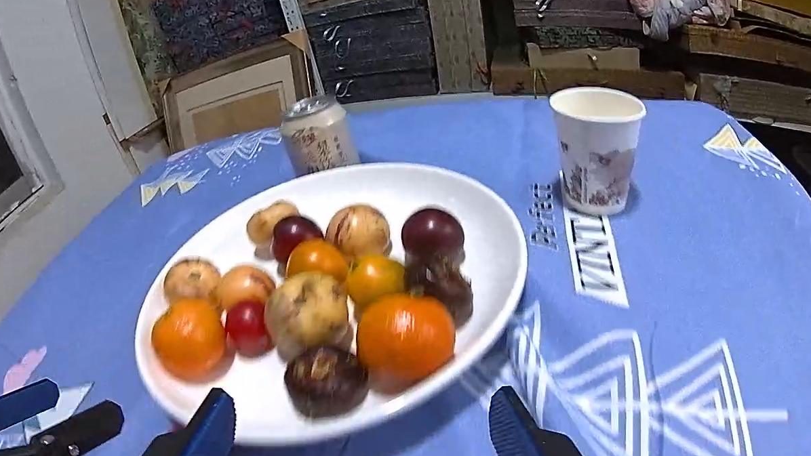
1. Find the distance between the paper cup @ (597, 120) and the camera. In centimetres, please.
Around 22.9 centimetres.
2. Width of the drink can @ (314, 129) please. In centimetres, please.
Around 5.9 centimetres.
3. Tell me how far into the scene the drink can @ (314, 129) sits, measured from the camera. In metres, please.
Around 0.347 metres.
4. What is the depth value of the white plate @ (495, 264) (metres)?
Around 0.239 metres.
